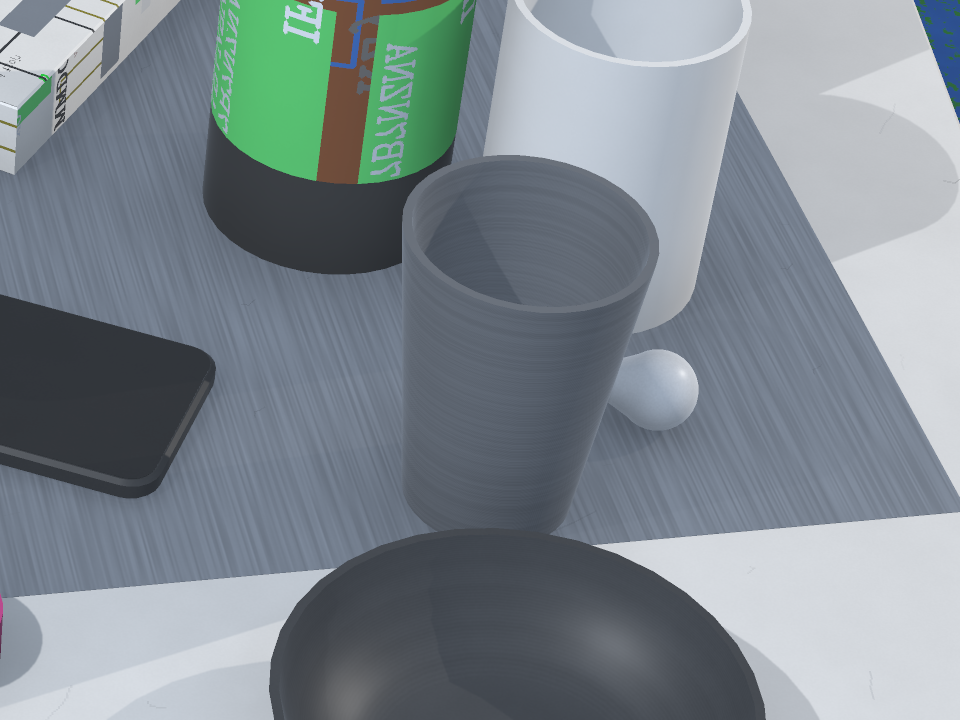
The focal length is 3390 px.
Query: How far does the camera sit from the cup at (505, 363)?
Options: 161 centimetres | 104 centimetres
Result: 104 centimetres
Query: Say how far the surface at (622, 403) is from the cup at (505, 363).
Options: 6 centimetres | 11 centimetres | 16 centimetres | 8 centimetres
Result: 11 centimetres
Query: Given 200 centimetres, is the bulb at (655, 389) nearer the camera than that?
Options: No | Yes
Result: Yes
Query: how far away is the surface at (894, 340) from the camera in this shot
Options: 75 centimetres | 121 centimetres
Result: 121 centimetres
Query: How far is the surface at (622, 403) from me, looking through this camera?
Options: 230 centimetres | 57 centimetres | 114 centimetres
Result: 114 centimetres
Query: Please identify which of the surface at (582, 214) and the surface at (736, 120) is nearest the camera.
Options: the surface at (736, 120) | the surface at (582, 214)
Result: the surface at (582, 214)
